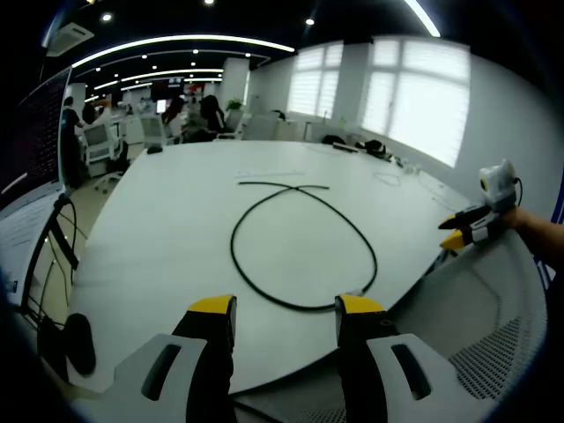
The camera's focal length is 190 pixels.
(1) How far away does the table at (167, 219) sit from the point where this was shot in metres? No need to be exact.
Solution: 0.34 metres
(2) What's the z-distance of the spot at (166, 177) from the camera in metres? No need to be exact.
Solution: 0.48 metres
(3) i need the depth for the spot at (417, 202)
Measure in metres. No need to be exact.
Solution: 0.67 metres
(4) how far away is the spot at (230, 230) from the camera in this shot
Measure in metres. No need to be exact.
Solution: 0.35 metres
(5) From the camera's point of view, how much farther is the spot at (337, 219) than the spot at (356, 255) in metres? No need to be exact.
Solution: 0.09 metres
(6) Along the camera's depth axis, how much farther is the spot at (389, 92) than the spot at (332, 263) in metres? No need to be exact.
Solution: 1.73 metres
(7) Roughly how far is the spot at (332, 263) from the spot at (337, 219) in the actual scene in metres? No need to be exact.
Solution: 0.15 metres
